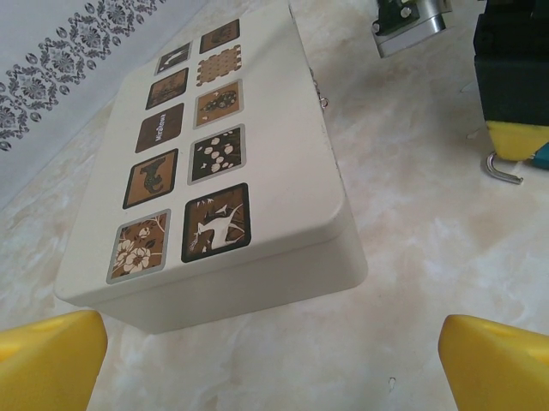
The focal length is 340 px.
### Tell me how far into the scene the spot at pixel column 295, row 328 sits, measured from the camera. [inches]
about 8.5in

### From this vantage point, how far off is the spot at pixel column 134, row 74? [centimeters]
about 32.8cm

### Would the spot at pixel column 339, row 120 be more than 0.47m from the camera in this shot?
no

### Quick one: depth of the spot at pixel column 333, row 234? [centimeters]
about 15.9cm

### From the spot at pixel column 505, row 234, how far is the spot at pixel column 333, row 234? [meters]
about 0.115m

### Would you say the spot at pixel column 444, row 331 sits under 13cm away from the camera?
yes

